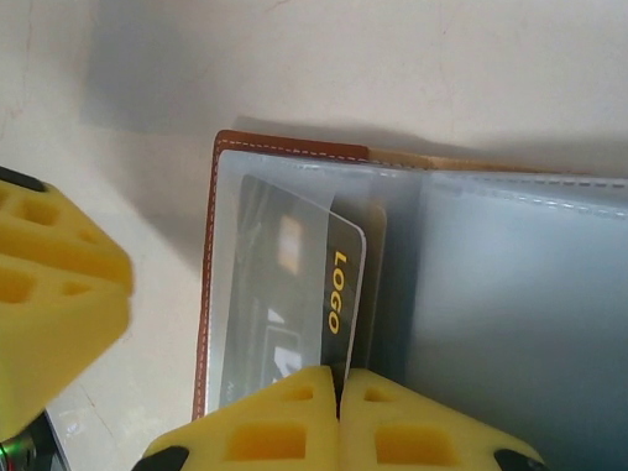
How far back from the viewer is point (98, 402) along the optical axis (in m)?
0.237

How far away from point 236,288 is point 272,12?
0.079m

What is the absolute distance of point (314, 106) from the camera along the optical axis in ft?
0.402

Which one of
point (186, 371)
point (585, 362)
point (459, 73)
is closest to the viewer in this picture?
point (585, 362)

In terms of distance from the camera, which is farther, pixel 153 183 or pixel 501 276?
pixel 153 183

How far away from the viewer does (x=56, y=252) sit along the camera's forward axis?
13.1 centimetres

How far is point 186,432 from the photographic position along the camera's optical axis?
69 millimetres

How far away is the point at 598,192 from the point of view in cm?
7.2

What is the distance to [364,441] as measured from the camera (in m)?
0.066

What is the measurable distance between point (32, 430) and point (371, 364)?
0.895ft

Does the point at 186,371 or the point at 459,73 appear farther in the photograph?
the point at 186,371

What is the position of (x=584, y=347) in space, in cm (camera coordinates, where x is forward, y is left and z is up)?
(7.2, -4.1, -1.7)

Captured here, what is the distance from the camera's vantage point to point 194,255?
0.549 ft

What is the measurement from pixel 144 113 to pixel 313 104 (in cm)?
9.9

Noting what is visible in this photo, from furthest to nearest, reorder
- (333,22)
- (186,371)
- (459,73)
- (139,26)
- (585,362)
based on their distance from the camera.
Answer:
(139,26) → (186,371) → (333,22) → (459,73) → (585,362)

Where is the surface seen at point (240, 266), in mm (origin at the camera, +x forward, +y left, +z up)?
(141, 21, -9)

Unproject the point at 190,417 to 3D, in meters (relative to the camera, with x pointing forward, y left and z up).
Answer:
(0.172, 0.042, -0.063)

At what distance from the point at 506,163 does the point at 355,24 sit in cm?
5.1

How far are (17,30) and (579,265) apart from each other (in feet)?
1.284

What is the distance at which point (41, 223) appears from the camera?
14.0cm

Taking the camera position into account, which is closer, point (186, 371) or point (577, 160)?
point (577, 160)

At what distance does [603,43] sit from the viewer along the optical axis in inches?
2.90

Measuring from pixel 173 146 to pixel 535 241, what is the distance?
0.446 feet
